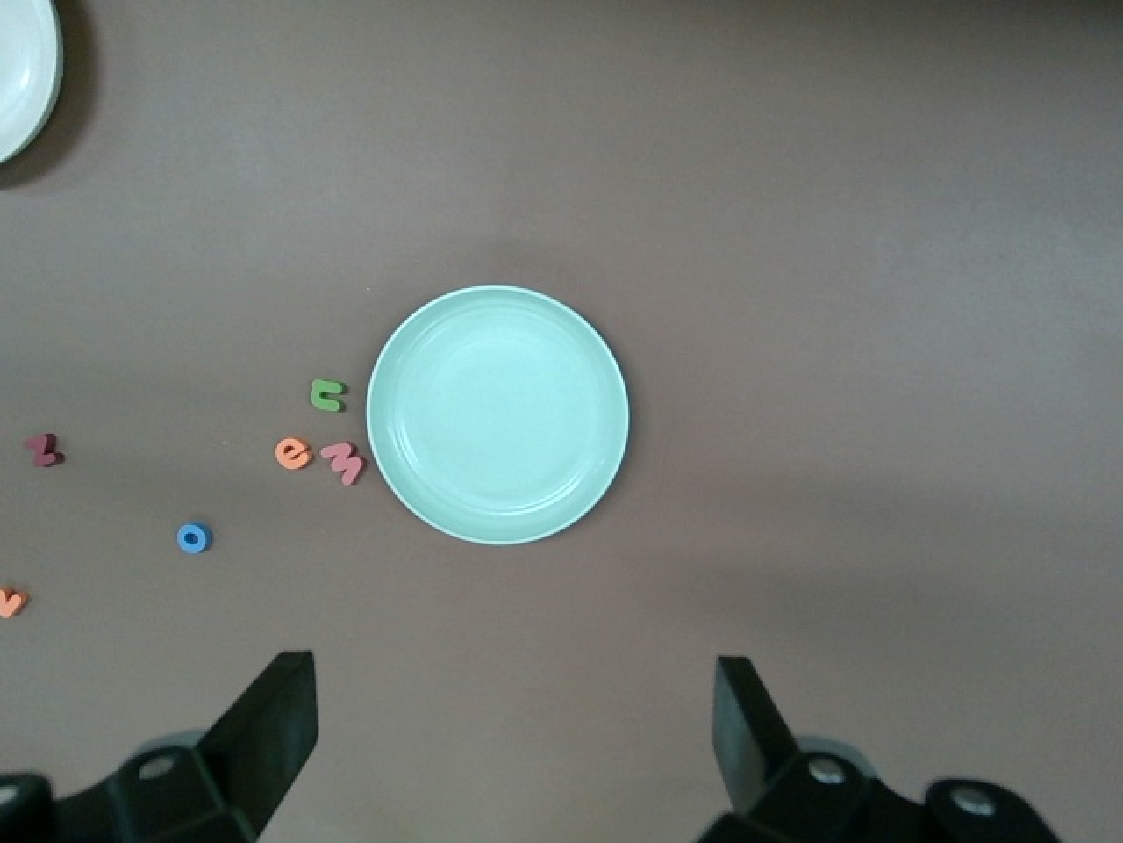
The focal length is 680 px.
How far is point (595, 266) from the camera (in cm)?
51.4
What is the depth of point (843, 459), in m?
0.529
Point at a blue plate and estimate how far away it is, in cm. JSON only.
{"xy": [497, 399], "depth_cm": 53.0}
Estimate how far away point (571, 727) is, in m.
0.582
